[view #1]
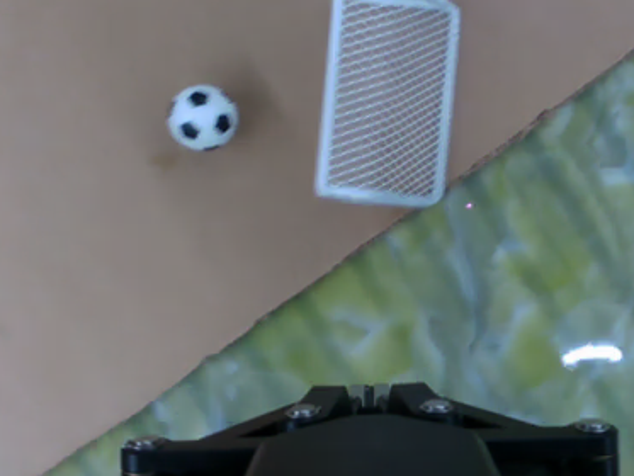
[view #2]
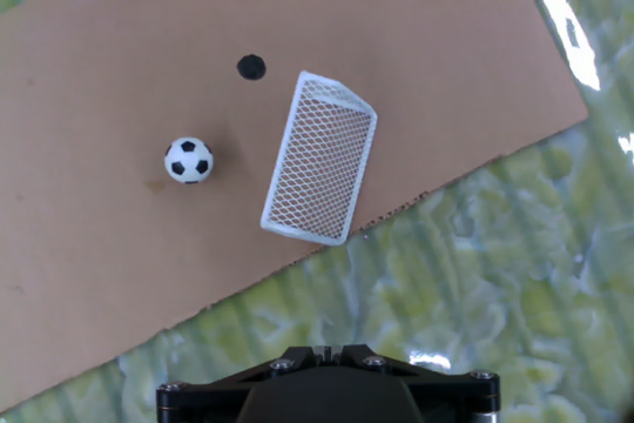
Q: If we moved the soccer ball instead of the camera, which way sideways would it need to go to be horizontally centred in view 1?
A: right
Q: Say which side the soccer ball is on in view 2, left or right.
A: left
